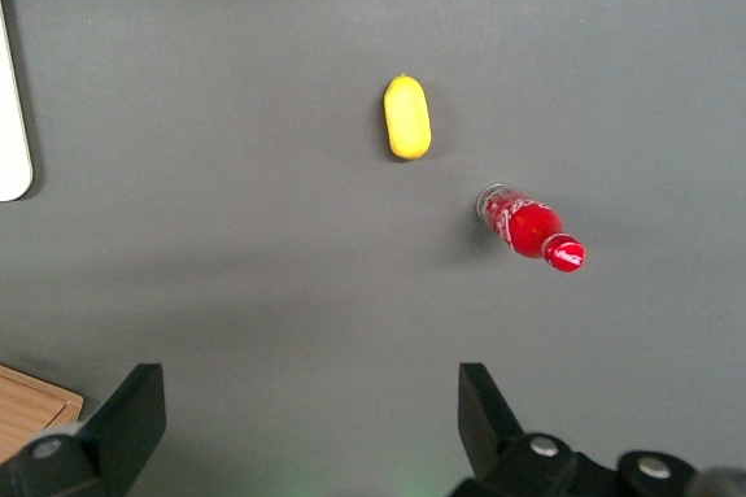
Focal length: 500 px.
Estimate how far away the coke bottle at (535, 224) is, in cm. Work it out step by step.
Physical span ≈ 4.7 cm
Endpoints: (514, 248), (550, 209)
Apparent span = √((550 − 514)² + (248 − 209)²) = 53 px
Distance = focal length × physical span ÷ apparent span = 500 × 4.7 ÷ 53 = 44.3 cm
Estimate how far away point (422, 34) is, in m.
0.53
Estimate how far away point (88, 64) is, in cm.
53.3
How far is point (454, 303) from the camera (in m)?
0.60
